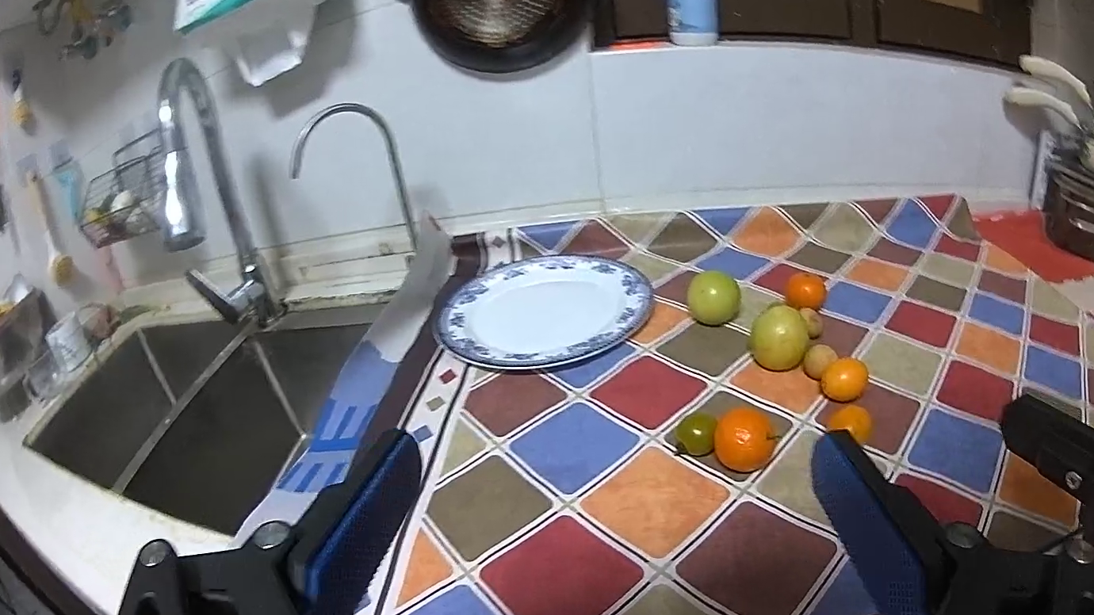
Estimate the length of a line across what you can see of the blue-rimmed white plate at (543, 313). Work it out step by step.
Real span ≈ 21.8 cm
Edge pixels: (437, 336), (653, 291)
Span in the image = √((653 − 437)² + (336 − 291)²) = 221 px
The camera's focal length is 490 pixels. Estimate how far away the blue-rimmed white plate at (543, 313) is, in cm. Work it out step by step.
Depth = focal length × real span / span in the image = 490 × 21.8 / 221 = 48.3 cm
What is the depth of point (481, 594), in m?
0.226
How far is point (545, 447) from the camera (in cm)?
32.8
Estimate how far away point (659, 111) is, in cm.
56.4
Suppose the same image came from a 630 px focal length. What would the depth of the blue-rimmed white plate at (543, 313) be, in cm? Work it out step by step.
Depth = focal length × real span / span in the image = 630 × 21.8 / 221 = 62.1 cm
